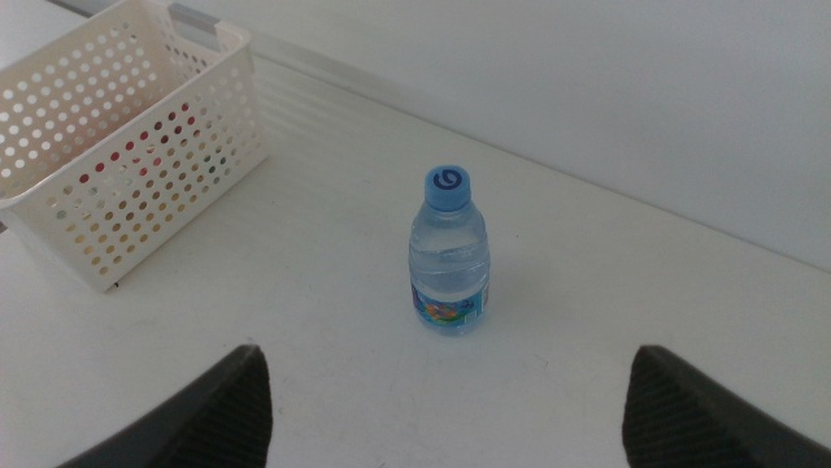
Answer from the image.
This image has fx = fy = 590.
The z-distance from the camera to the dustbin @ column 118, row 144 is 19 in.
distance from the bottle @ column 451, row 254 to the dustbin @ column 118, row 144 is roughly 12 in
